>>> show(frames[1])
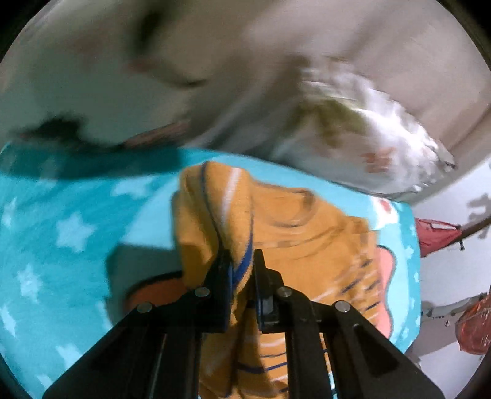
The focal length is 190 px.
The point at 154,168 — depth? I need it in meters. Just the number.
0.219
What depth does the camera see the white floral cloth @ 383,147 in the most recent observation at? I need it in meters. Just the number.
0.214
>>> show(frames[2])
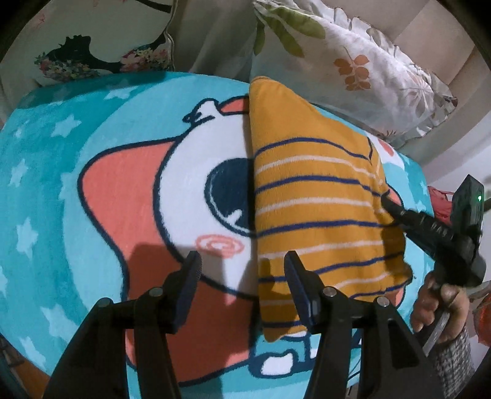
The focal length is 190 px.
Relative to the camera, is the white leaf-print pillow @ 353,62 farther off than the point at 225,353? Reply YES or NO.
YES
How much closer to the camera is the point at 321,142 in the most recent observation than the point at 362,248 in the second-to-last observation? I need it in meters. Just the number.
0.071
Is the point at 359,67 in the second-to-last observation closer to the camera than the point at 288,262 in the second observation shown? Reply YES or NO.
NO
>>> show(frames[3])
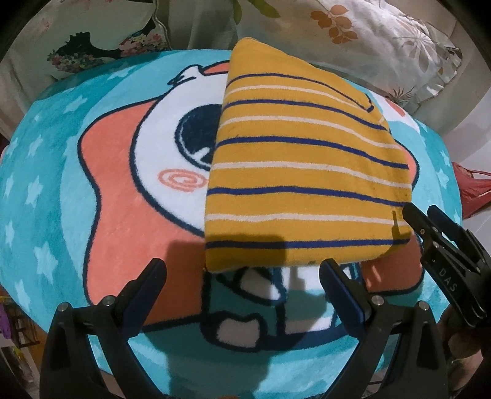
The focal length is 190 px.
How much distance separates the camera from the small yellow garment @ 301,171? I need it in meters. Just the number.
0.139
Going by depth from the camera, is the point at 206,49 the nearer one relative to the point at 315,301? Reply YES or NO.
NO
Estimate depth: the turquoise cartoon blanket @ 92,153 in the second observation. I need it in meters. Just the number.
0.170
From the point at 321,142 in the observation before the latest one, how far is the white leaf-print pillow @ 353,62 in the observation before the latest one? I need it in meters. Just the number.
0.174
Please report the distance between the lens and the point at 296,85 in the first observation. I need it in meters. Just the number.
0.177
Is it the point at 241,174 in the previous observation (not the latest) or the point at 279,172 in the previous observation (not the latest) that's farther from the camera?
point at 241,174 in the previous observation (not the latest)
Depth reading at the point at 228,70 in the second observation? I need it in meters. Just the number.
0.303
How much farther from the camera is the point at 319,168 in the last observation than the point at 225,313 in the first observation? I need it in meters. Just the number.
0.079
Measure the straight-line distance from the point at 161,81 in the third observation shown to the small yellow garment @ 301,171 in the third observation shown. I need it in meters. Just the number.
0.243
